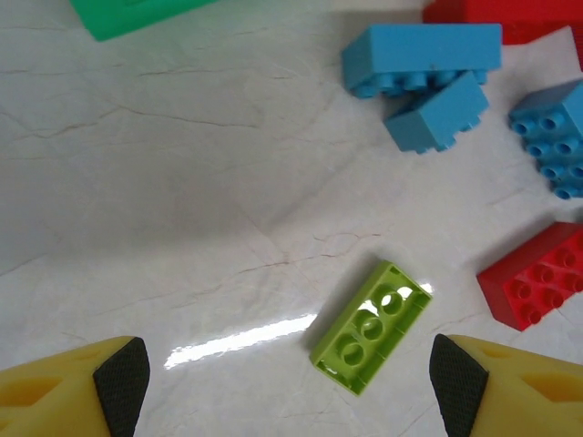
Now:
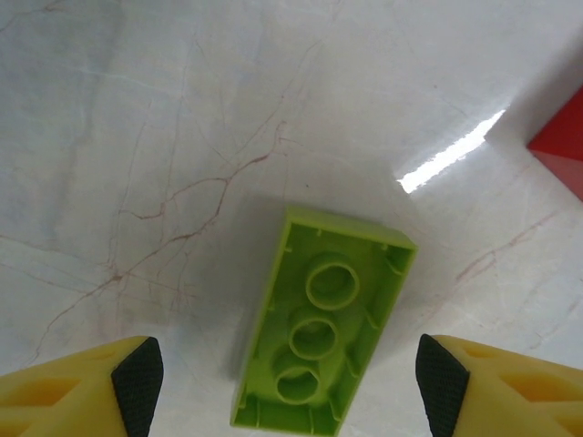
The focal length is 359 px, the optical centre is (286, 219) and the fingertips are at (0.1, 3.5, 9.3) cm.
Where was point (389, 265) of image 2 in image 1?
[416, 302]
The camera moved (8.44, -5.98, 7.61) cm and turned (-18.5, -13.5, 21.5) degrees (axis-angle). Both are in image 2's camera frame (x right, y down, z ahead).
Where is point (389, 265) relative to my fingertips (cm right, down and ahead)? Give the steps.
In image 1: (416, 302)
Lens distortion: small
With the camera's turn undone = (416, 302) rotated by (18.5, 13.5, -21.5) degrees = (524, 112)
Shift in y = 112 - 265 = -153 px
Pixels from centre = 112 - 219 = -107 px
Depth = (focal length · move down - pixels from centre · move ahead) / shift = (359 · (-5.98) - (-107) · 7.61) / (-153) = (-2146.82 - (-814.27)) / (-153) = -1332.55 / (-153) = 8.7 cm
Right of the camera = (x - centre x) · depth / focal length = (389 - 286) · 8.7 / 359 = 2.5 cm
Down from the camera = (y - centre y) · depth / focal length = (265 - 219) · 8.7 / 359 = 1.1 cm
From the fingertips = (right, down, depth) - fingertips = (2.5, 1.1, 8.7) - (0.1, 3.5, 9.3) = (2.4, -2.4, -0.6) cm
Would the fingertips close on that exact spot? no
